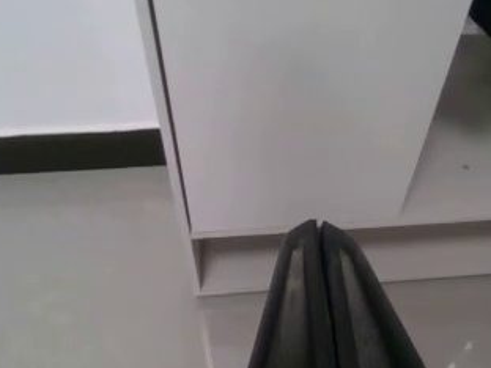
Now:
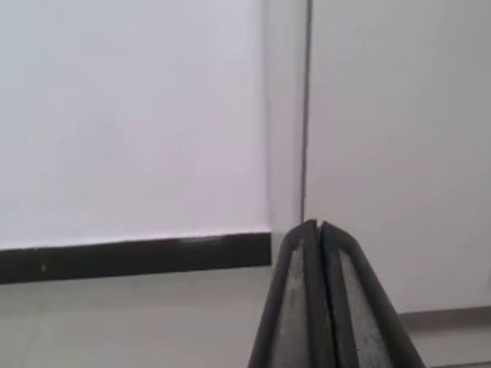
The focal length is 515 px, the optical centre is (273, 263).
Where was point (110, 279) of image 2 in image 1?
[9, 177]
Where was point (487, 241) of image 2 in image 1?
[399, 155]
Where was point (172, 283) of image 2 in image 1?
[77, 184]
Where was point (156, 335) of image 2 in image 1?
[55, 243]
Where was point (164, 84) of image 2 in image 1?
out of view
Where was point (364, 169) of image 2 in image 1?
[236, 67]
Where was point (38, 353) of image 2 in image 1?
out of view
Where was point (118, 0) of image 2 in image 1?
out of view
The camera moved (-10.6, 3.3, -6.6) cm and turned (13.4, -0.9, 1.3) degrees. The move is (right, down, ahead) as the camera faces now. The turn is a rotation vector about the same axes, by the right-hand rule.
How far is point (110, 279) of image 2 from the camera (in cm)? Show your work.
Same point in image 1: (9, 177)
Lens distortion: small
With the camera's turn undone = (9, 177) rotated by (-13.4, 0.9, -1.3) degrees = (21, 304)
Shift in x = 21 − 110 = -89 px
Pixels from centre = 21 − 273 = -252 px
Depth = (focal length × move right − pixels from centre × move ahead) / shift = (515 × (-10.6) − (-252) × (-6.6)) / (-89) = (-5459 − 1663.2) / (-89) = -7122.2 / (-89) = 80.0 cm
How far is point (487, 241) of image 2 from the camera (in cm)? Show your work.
Same point in image 1: (399, 155)
Lens distortion: small
With the camera's turn undone = (399, 155) rotated by (-13.4, 0.9, -1.3) degrees = (404, 274)
Shift in x = 404 − 487 = -83 px
Pixels from centre = 404 − 273 = 131 px
Depth = (focal length × move right − pixels from centre × move ahead) / shift = (515 × (-10.6) − 131 × (-6.6)) / (-83) = (-5459 − (-864.6)) / (-83) = -4594.4 / (-83) = 55.4 cm
